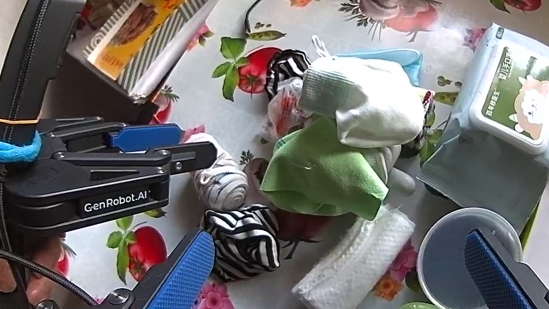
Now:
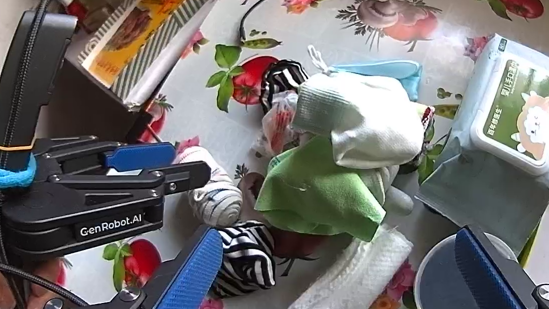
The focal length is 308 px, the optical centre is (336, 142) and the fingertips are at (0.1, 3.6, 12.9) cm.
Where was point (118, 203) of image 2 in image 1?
[123, 179]
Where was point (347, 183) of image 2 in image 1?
[350, 161]
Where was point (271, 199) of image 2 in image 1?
[277, 179]
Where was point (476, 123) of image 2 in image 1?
[474, 104]
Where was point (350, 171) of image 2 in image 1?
[354, 150]
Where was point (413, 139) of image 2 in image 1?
[414, 119]
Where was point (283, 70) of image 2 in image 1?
[288, 59]
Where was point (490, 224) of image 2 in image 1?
[490, 202]
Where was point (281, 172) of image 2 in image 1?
[286, 152]
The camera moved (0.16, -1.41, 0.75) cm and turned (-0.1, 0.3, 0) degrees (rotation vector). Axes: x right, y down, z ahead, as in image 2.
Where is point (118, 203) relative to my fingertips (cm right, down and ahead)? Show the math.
Match in image 1: (123, 179)
Lens distortion: too large to triangulate
Depth by eye: about 11.1 cm
Right of the camera: about -9.8 cm
Down from the camera: about 2.7 cm
From the fingertips = (right, down, depth) - fingertips = (-9.8, 2.7, 11.1) - (0.1, 3.6, 12.9) = (-9.9, -0.9, -1.8) cm
If I closed now, would that point be between the fingertips? no
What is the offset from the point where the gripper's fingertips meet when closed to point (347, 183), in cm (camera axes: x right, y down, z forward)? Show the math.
Match in image 1: (350, 161)
Lens distortion: small
Corrected for the turn = (350, 161) rotated by (0.1, -0.3, 0) degrees = (348, 160)
Parallax in y = 160 - 183 = -23 px
Pixels from centre = 160 - 142 = 18 px
Depth = (focal length * move down - pixels from centre * move ahead) / parallax = (308 * (-1.41) - 18 * 0.75) / (-23) = (-434.28 - 13.5) / (-23) = -447.78 / (-23) = 19.5 cm
Right of the camera = (x - centre x) * depth / focal length = (347 - 336) * 19.5 / 308 = 0.7 cm
Down from the camera = (y - centre y) * depth / focal length = (183 - 142) * 19.5 / 308 = 2.6 cm
From the fingertips = (right, down, depth) - fingertips = (0.7, 2.6, 19.5) - (0.1, 3.6, 12.9) = (0.6, -1.0, 6.6) cm
If I closed now, would that point be between the fingertips? no
